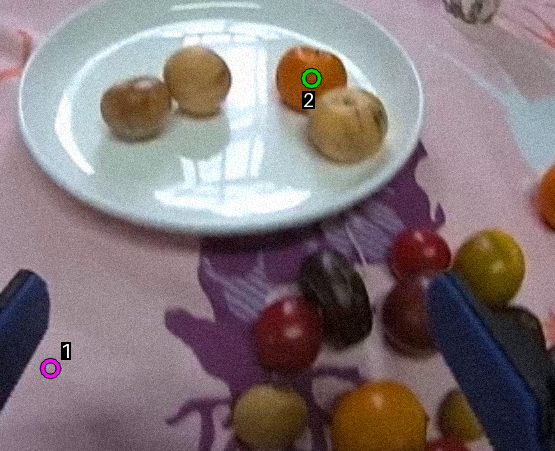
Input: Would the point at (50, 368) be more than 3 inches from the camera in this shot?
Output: Yes
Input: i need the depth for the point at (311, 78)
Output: 11.0 inches
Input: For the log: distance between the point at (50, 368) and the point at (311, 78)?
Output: 8.5 inches
